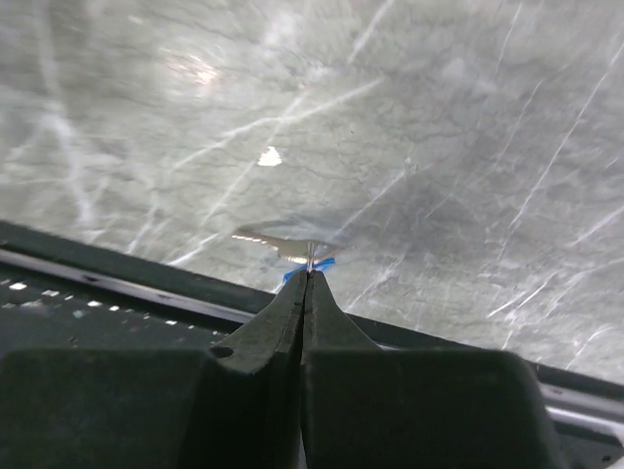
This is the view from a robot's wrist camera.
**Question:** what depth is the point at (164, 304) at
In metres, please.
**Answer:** The point at (164, 304) sits about 0.219 metres away.

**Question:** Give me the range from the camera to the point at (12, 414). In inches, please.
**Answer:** 1.2 inches or so.

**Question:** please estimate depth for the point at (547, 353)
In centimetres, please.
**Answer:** That's 22.9 centimetres.

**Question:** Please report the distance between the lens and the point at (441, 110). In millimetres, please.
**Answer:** I'd estimate 154 millimetres.

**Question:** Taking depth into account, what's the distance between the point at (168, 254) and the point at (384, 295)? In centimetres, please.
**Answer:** Best guess: 11.2 centimetres.

